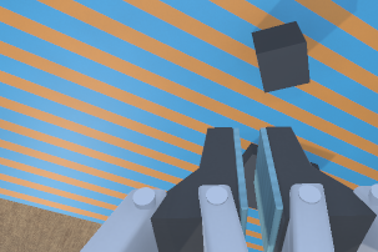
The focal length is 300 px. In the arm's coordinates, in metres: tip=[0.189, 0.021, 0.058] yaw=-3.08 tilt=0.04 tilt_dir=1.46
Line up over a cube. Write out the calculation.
Cube: at (282, 56)
Where the gripper would land: (233, 44)
Error right in the picture ~ 0.019 m
Error up in the picture ~ 0.005 m (measured parallel to the ground, though from here the point appears below the landing spot)
Picture right, in the arm's axes = (cos(yaw), sin(yaw)) = (cos(-3.08), sin(-3.08)) = (-0.998, -0.062)
Picture up, in the arm's axes = (-sin(yaw), cos(yaw)) = (0.062, -0.998)
Move = error right * picture right + error up * picture up = 0.019 * (-0.998, -0.062) + 0.005 * (0.062, -0.998) = (-0.019, -0.006) m
Goal = tip + move = (0.189, 0.021) + (-0.019, -0.006) = (0.170, 0.015) m
Length of the move = sqrt((-0.019)**2 + (-0.006)**2) = 0.01992 m
Already lined up (within 0.02 m)? 0.01992 < 0.02, so yes
